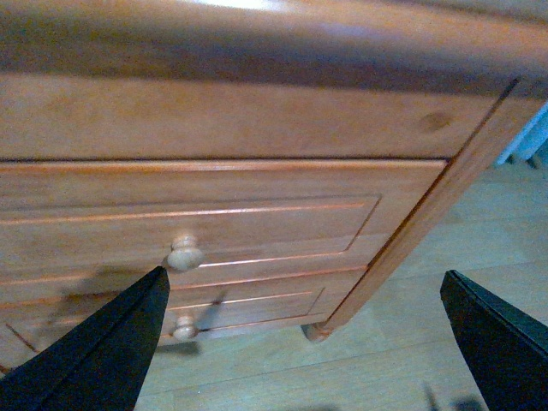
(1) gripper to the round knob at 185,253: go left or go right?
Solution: The round knob at 185,253 is positioned to the gripper's left.
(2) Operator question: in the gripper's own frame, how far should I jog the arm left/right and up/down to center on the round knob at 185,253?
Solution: Aligning the claw with the round knob at 185,253 in the gripper frame takes 6.4 cm left and 6.2 cm down.
